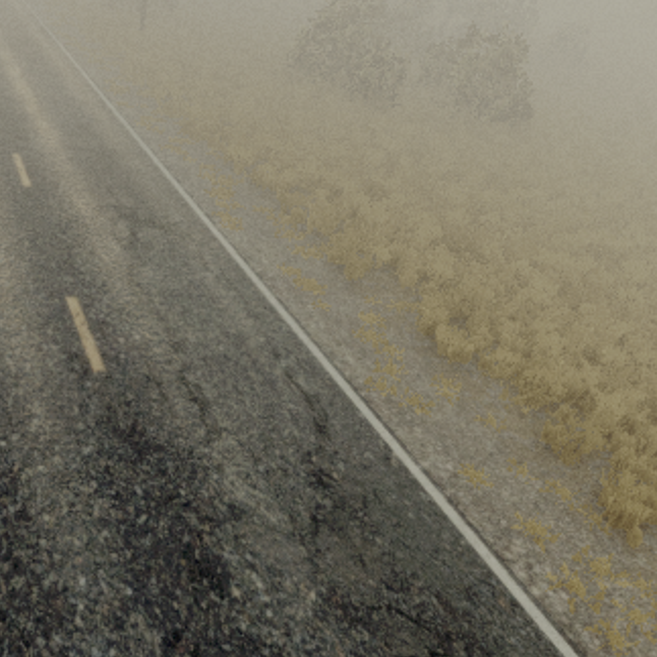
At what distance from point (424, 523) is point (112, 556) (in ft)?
12.4

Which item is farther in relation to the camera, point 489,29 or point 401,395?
point 489,29

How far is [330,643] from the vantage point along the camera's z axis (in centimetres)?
612

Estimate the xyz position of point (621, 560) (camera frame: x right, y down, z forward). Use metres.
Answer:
(3.55, 2.92, 8.56)

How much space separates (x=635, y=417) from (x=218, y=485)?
7.05 meters

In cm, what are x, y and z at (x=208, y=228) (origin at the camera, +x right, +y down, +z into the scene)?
(-269, -214, 1448)

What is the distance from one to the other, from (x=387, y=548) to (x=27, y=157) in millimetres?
13535

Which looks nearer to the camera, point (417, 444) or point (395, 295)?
point (417, 444)

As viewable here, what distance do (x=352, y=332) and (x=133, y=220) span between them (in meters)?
5.48

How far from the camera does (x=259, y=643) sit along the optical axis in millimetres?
5903

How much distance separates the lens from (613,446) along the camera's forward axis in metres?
10.7

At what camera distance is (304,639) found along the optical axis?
6.08m

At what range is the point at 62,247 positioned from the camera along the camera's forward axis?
12141mm

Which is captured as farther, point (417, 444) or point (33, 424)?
point (417, 444)

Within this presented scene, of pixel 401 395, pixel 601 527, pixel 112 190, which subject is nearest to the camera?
pixel 601 527

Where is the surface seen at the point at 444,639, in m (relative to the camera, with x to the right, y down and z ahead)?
(1.16, 3.17, 6.57)

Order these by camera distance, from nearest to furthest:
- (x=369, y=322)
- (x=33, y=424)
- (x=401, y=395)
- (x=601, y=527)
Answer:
(x=33, y=424)
(x=601, y=527)
(x=401, y=395)
(x=369, y=322)

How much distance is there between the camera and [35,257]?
1159 centimetres

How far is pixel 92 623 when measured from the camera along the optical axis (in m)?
5.61

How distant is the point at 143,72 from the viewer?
26125 millimetres

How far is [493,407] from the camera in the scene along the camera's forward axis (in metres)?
11.0

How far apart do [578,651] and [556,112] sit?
26709mm
